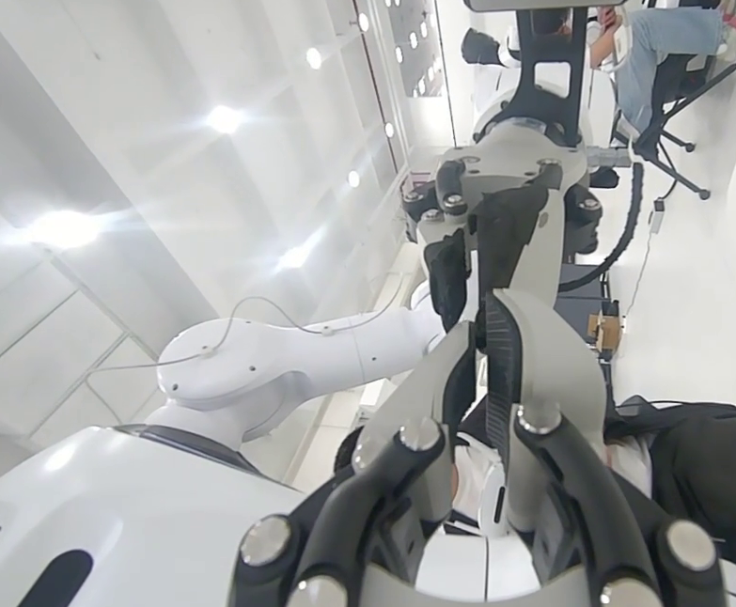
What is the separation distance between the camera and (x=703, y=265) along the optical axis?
2.05 m

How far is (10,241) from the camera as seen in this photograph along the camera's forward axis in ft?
10.93

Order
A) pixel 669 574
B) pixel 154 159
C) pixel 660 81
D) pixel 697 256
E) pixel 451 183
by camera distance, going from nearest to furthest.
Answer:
pixel 669 574 < pixel 451 183 < pixel 660 81 < pixel 697 256 < pixel 154 159

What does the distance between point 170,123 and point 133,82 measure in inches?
12.59

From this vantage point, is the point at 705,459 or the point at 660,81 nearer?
the point at 705,459

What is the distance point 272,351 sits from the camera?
19.61 inches

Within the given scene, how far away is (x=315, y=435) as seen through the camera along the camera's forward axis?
474.5 centimetres

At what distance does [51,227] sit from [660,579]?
3.99 meters

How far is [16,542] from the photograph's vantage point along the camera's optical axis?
0.33m

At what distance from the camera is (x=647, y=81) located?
1837 millimetres

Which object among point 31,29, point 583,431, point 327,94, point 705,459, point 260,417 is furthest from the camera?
point 327,94

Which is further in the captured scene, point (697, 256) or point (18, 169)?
point (18, 169)

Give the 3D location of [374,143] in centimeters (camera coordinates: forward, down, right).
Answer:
(565.4, -207.2, 15.9)

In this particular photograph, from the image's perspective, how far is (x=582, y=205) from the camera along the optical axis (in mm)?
193

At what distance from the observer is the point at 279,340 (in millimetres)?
509

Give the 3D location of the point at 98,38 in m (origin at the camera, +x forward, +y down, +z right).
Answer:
(3.487, -1.776, -1.708)

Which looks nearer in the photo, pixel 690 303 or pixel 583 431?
pixel 583 431

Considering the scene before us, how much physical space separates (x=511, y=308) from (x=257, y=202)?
460.6 cm

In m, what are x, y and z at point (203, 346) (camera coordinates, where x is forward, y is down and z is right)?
(0.508, 0.047, -0.163)

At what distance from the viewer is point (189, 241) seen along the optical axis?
158.51 inches

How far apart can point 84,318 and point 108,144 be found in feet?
4.07

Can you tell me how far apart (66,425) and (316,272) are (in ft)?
8.01

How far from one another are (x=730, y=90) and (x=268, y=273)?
13.390 feet
